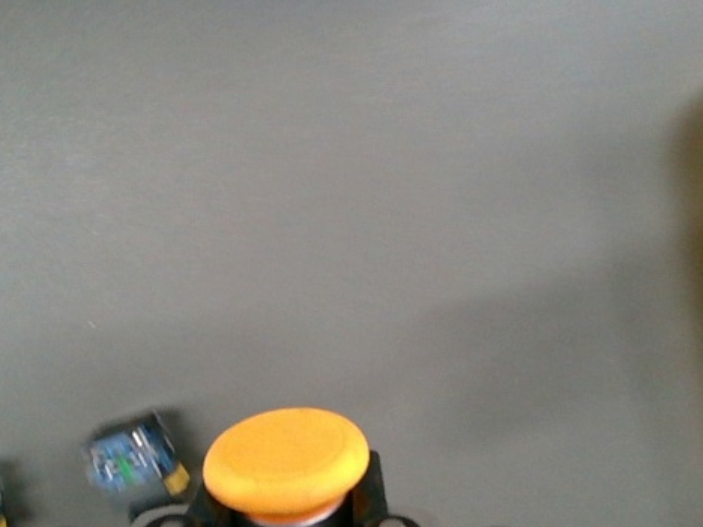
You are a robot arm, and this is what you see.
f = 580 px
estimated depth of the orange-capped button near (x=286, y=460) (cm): 13.2
